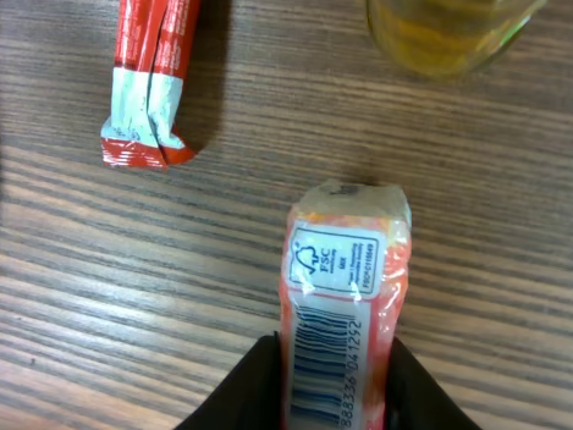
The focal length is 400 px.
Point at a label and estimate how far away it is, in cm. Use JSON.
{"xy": [335, 259], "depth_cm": 7.5}
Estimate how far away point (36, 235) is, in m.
0.158
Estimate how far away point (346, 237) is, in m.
0.075
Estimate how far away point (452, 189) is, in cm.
12.8
